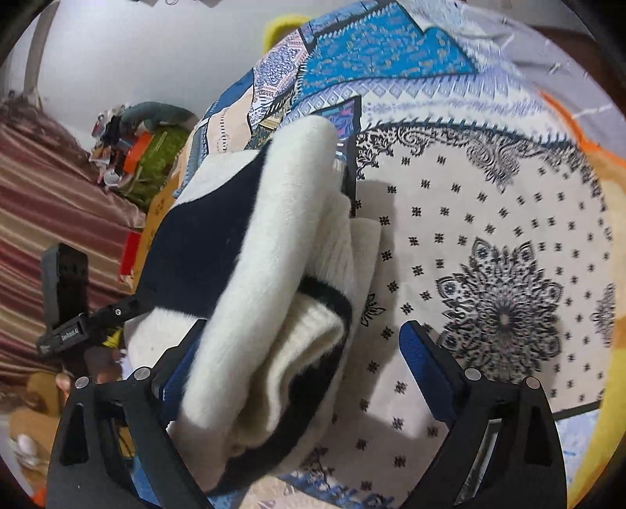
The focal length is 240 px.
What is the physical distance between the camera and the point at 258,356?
7.8 centimetres

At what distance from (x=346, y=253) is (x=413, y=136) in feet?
0.381

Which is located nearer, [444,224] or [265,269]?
[265,269]

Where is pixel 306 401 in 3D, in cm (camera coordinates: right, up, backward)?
(0.1, -6.2, -9.4)

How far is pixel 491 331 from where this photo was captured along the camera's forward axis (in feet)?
0.354

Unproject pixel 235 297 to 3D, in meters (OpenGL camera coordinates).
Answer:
(-0.024, -0.013, -0.080)

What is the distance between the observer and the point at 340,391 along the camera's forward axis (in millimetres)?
123

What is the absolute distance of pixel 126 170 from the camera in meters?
1.164

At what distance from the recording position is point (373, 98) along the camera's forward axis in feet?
0.633

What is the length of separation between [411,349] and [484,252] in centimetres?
8.9

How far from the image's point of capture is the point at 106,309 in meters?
0.138

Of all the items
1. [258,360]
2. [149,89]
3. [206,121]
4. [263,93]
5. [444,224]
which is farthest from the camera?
[149,89]

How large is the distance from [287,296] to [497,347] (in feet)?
0.420

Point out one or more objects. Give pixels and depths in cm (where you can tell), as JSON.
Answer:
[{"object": "striped maroon fabric", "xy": [51, 183]}, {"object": "folded layers", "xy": [266, 297], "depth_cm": 8.0}]

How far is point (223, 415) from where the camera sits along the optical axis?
6.8 cm

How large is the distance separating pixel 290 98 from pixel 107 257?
1.642 m

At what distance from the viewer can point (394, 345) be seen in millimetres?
119

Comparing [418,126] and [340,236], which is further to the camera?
[418,126]
